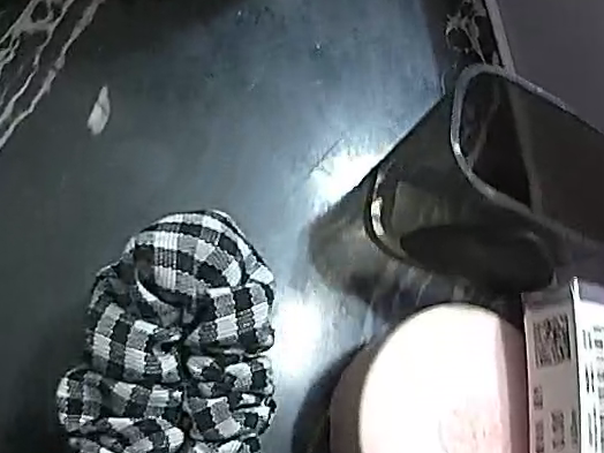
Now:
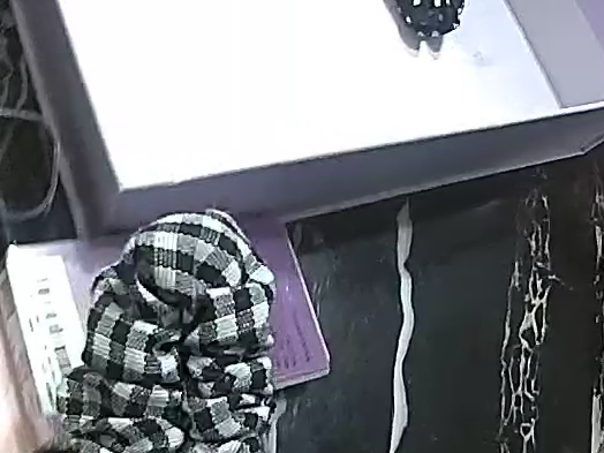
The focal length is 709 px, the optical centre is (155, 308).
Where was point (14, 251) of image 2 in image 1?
[577, 287]
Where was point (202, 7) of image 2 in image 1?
out of view
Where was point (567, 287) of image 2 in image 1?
out of view
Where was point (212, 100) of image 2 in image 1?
out of view
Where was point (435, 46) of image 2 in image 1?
out of view
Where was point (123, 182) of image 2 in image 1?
out of view
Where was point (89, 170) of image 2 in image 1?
out of view
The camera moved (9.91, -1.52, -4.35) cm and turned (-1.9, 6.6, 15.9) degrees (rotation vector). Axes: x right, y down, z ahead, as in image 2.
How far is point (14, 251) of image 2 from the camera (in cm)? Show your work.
In image 1: (577, 287)
Lens distortion: too large to triangulate
Depth by eye: about 17.3 cm
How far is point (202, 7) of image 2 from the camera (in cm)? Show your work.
In image 1: out of view, so can't triangulate
Depth by eye: about 24.3 cm
